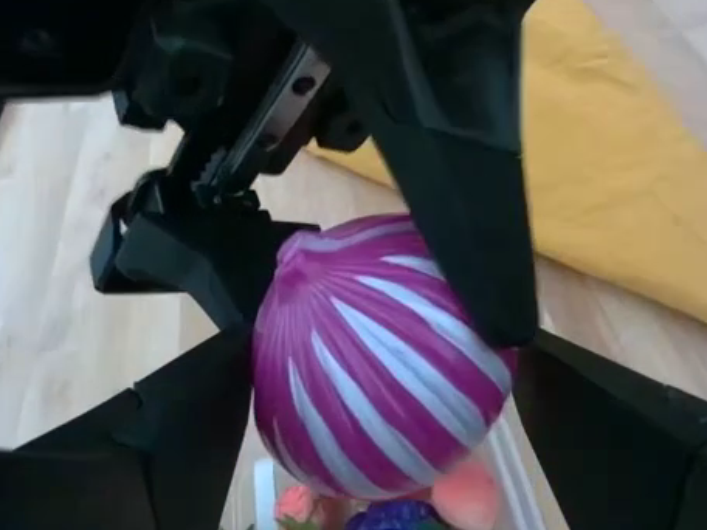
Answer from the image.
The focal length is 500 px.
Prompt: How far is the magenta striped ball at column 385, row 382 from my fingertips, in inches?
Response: about 1.3 in

